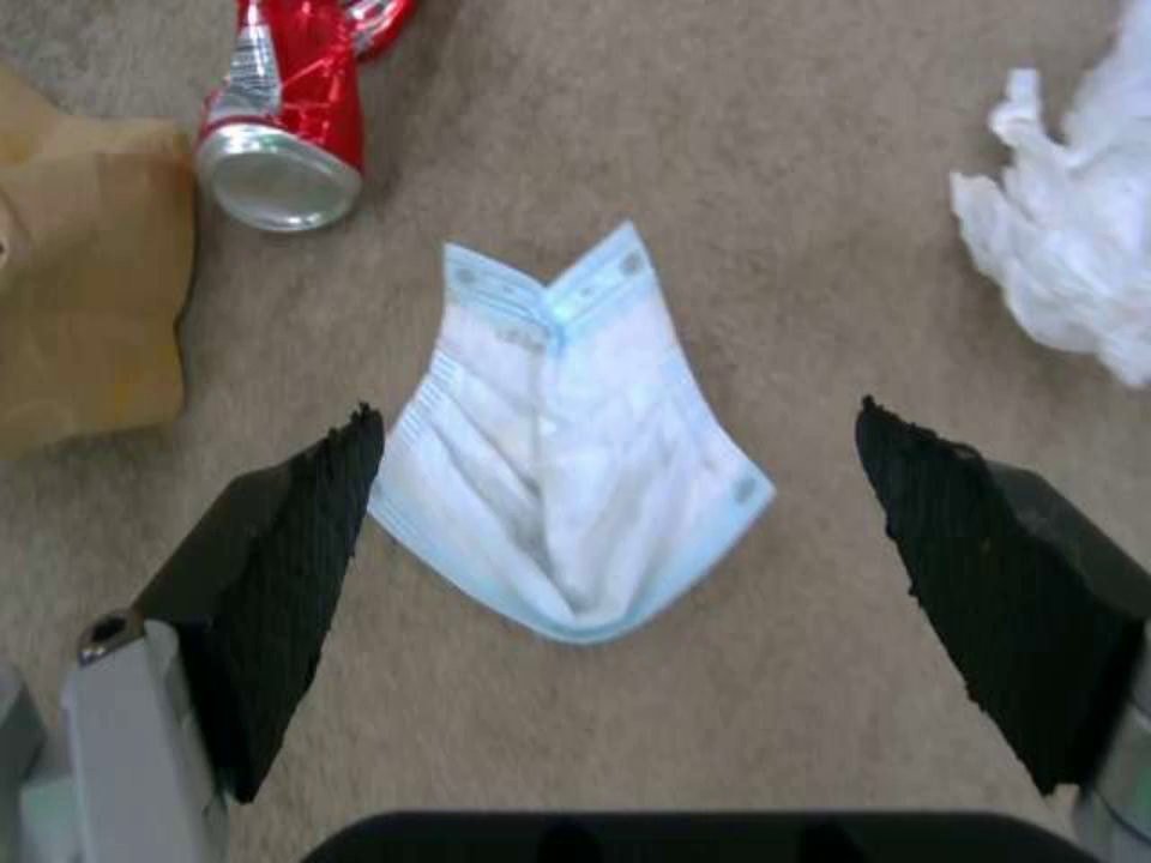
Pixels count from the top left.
Input: Is the breadth of the face mask smaller than 60 mm?
A) No B) Yes
Output: A)
Input: What's the distance from my viewpoint to the face mask?
A) 51 mm B) 195 mm C) 99 mm
Output: B)
Input: Range to the can near <282, 133>?
A) 190 mm B) 50 mm C) 122 mm D) 78 mm
Output: A)
